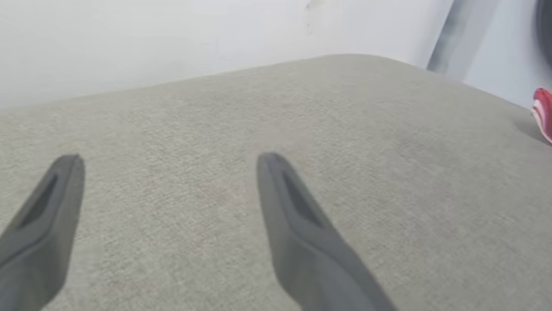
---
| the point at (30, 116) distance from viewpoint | 12 inches |
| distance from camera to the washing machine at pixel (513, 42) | 41 inches |
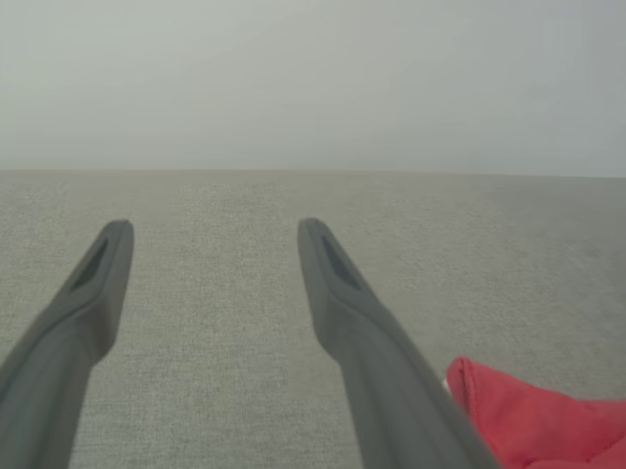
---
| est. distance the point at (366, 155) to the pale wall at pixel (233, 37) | 11 inches |
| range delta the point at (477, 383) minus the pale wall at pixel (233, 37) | -13 inches |
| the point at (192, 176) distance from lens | 17 inches |
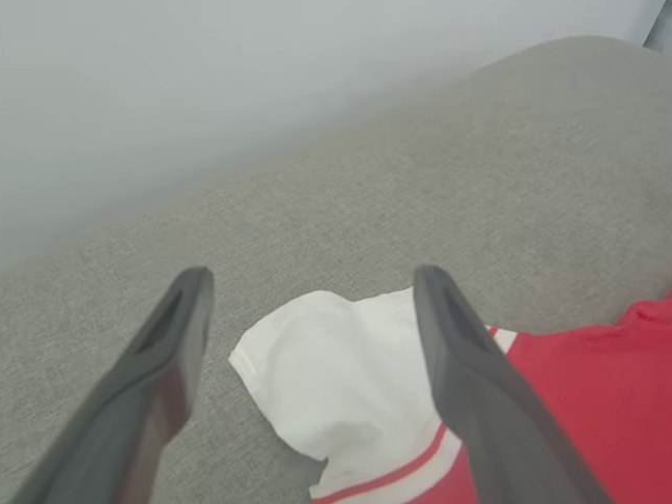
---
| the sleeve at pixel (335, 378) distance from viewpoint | 10 inches |
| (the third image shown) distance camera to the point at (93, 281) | 12 inches |
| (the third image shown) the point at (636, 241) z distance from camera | 14 inches |
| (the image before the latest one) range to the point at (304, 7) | 22 inches |
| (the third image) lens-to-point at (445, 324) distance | 3 inches |
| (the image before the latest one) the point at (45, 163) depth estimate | 23 inches |
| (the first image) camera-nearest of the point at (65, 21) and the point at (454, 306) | the point at (454, 306) |
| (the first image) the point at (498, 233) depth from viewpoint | 11 inches |
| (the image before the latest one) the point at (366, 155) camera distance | 28 inches |
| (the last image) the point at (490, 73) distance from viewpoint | 20 inches |
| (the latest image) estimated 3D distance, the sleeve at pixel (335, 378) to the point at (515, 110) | 13 inches |
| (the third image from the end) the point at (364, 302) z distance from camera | 3 inches |
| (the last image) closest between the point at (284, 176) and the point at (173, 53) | the point at (284, 176) |
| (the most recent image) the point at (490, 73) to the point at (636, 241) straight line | 10 inches |
